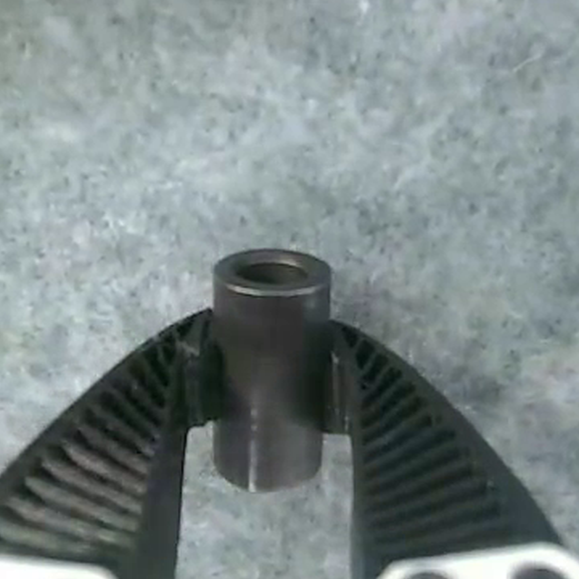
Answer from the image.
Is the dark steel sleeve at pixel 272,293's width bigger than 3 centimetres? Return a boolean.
False
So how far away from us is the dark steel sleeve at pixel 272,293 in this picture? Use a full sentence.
The dark steel sleeve at pixel 272,293 appears at a camera distance of 109 millimetres.
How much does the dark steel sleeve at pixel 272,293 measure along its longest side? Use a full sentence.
Judging from the image, the dark steel sleeve at pixel 272,293 is about 39 millimetres long.
